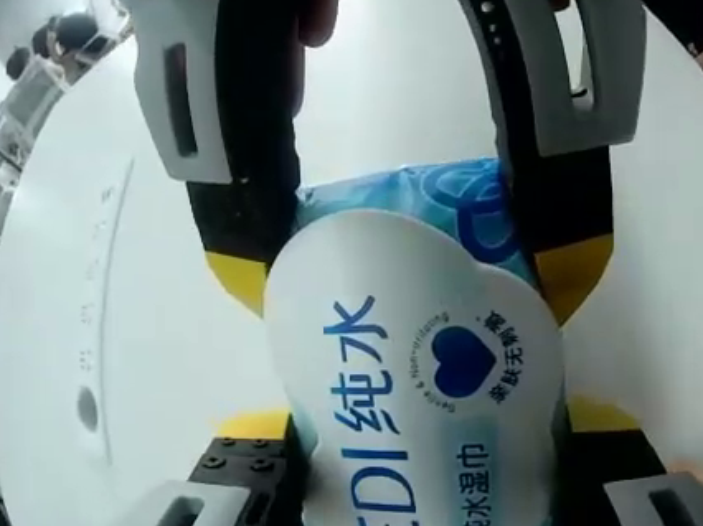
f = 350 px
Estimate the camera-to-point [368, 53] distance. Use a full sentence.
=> Point [368, 53] is at a depth of 24.7 cm.
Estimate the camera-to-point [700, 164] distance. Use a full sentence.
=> The distance from the camera to point [700, 164] is 13.9 cm.
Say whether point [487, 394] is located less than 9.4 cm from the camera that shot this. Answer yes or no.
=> Yes.
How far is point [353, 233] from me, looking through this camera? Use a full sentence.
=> Point [353, 233] is at a depth of 8.0 cm.
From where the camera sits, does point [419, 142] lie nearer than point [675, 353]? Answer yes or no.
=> No.
